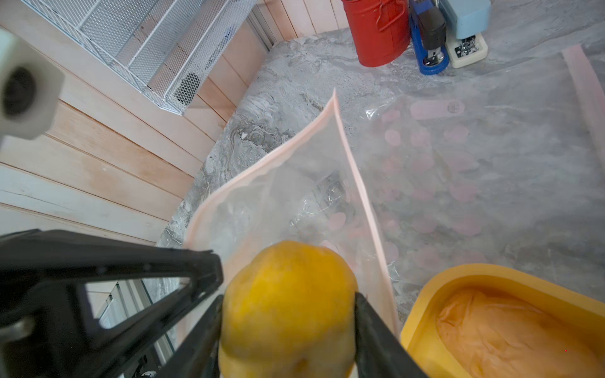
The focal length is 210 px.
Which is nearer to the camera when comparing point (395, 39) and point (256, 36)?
point (395, 39)

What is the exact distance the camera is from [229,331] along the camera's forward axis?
0.073 m

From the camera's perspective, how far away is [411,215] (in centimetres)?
26.6

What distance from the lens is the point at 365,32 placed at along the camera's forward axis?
0.352 meters

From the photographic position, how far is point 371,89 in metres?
0.379

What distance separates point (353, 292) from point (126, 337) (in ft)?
0.301

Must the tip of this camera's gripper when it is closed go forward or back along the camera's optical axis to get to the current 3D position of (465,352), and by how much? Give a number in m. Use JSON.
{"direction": "forward", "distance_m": 0.070}

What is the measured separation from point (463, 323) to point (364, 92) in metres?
0.339

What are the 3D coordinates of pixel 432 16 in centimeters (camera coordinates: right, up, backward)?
(20.4, 22.7, -30.1)

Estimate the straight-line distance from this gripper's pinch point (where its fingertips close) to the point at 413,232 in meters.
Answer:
0.221

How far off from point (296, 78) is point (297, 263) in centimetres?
51.0

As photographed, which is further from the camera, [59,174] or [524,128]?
[59,174]

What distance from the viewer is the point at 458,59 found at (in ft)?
0.999

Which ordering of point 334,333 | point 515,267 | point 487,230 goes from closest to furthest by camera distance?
point 334,333
point 515,267
point 487,230

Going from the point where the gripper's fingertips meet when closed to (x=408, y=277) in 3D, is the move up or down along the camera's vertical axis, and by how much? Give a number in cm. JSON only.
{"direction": "down", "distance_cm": 4.7}

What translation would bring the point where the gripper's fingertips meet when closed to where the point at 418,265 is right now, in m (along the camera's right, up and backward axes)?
(0.147, -0.033, -0.147)

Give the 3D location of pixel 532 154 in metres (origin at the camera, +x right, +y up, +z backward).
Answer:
(0.263, 0.032, -0.229)

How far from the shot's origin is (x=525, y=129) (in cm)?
24.0

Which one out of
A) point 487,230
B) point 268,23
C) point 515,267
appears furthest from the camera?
point 268,23

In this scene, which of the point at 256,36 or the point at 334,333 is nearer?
the point at 334,333

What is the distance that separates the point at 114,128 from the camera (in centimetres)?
47.6

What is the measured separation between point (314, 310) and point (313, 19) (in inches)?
25.31

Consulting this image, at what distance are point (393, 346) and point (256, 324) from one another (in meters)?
0.043

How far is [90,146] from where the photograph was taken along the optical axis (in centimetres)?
45.7

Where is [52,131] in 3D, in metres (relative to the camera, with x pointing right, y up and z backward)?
(-0.465, 0.100, -0.413)

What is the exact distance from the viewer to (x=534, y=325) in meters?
0.149

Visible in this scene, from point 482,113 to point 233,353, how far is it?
1.176 feet
